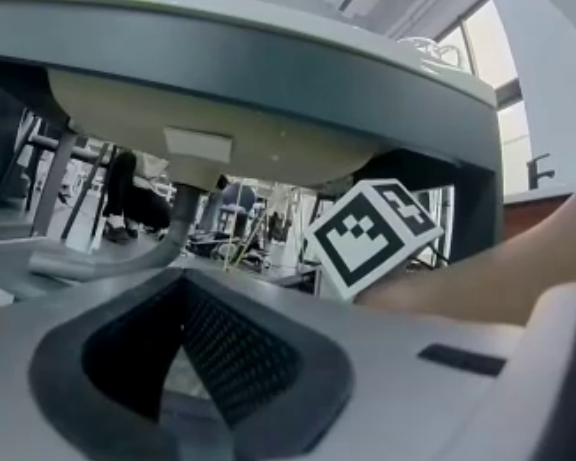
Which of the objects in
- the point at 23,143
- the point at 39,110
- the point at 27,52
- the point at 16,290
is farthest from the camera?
the point at 23,143

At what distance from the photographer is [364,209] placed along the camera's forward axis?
227 millimetres

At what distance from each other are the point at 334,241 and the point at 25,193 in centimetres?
167.2

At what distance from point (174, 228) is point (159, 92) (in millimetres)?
202

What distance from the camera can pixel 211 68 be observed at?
188 millimetres

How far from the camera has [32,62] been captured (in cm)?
13.1

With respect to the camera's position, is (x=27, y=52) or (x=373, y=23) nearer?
(x=27, y=52)

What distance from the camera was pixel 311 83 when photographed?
216 millimetres

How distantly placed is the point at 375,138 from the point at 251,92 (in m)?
0.119

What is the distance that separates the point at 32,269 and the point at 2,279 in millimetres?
57

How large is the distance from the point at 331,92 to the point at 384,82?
0.197 feet

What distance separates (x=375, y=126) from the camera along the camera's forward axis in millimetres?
236

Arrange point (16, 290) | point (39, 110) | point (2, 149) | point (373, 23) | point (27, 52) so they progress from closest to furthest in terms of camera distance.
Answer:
1. point (27, 52)
2. point (16, 290)
3. point (39, 110)
4. point (2, 149)
5. point (373, 23)

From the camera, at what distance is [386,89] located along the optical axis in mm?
240

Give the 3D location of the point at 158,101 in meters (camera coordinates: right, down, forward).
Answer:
(-0.134, -0.136, 0.239)

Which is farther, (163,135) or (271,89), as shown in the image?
(163,135)

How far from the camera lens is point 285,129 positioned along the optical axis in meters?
0.284

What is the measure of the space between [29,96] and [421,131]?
53.6 cm

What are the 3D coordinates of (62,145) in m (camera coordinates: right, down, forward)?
(-0.475, -0.159, 0.413)

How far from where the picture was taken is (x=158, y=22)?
16.6 centimetres

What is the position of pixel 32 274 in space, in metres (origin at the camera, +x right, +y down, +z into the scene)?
(-0.330, 0.090, 0.266)

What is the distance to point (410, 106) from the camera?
0.249 m

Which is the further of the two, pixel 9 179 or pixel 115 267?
pixel 9 179
